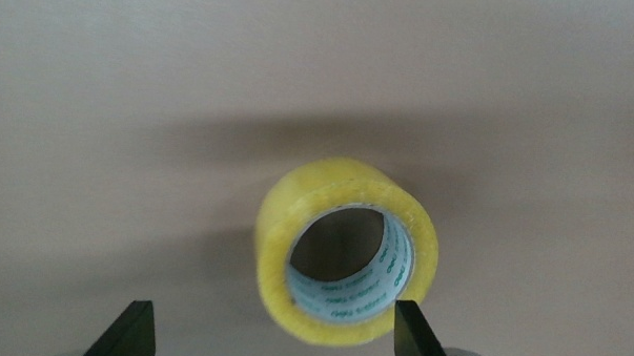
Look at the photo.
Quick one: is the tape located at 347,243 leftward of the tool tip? no
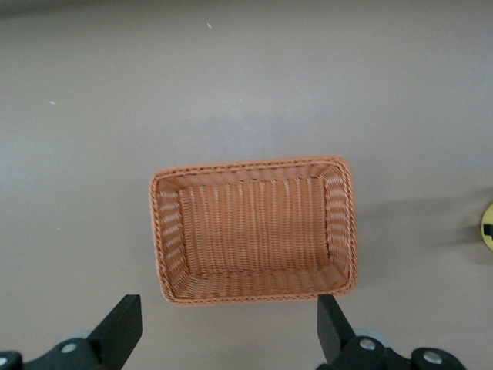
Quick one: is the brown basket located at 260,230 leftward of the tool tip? no
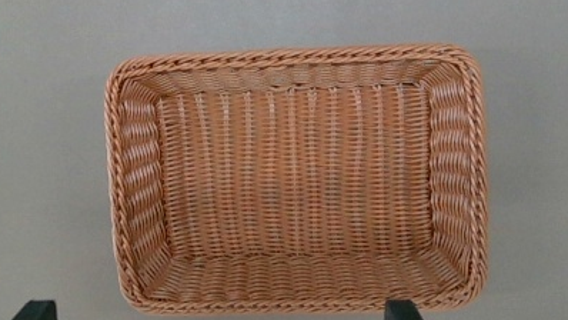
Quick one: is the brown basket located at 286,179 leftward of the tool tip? no
